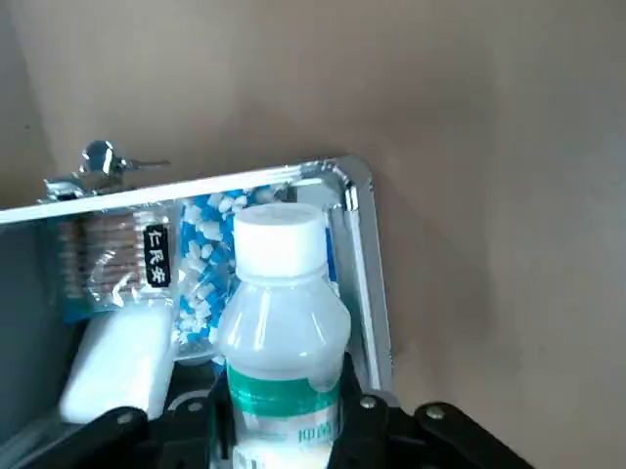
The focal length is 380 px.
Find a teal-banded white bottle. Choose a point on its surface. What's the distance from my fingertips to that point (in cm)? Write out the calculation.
Where the fingertips would meet: pixel (293, 368), depth ≈ 15.6 cm
Teal-banded white bottle: pixel (284, 336), depth ≈ 10.7 cm
Forward = object depth - fingertip depth = 10.7 - 15.6 = -4.9 cm
Right of the fingertips ≈ 0.0 cm
Down from the fingertips ≈ -2.6 cm
Distance = √(forward² + right² + down²) = √((-4.9)² + 0.0² + (-2.6)²) = 5.5 cm
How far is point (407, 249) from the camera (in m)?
0.26
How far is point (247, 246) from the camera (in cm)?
10.8
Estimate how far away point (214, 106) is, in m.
0.26
